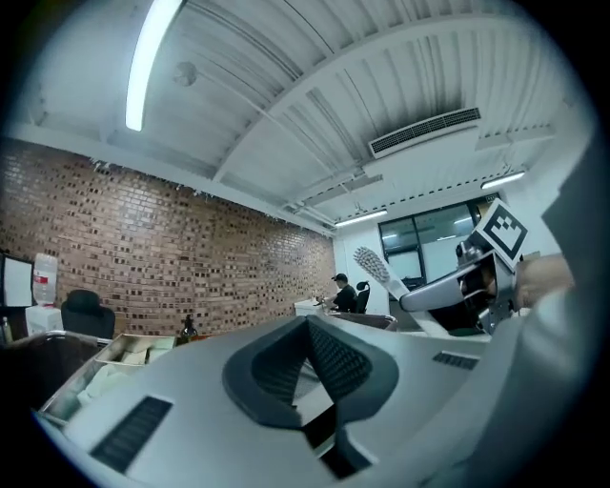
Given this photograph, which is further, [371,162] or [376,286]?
[376,286]

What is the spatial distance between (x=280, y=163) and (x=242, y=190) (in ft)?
3.690

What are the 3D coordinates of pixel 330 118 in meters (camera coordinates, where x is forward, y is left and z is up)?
(1.865, -0.326, 1.956)

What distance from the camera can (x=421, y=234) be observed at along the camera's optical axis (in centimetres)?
447.8

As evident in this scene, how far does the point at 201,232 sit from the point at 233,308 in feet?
4.900

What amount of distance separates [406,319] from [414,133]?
497.6cm

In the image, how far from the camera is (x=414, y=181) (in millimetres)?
3227

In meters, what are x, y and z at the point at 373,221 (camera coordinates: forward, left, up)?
(5.377, -2.486, 0.820)

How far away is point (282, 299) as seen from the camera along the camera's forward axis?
331.3 centimetres

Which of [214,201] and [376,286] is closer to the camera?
[214,201]

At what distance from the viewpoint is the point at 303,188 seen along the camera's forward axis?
3.503 meters

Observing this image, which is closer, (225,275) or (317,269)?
(225,275)

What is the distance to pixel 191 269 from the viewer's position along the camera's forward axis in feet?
6.404

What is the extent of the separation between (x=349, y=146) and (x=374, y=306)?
5.067m

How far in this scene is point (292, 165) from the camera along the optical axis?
9.033 ft

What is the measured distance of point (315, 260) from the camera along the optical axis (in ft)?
15.552

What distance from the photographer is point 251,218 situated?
10.200 ft
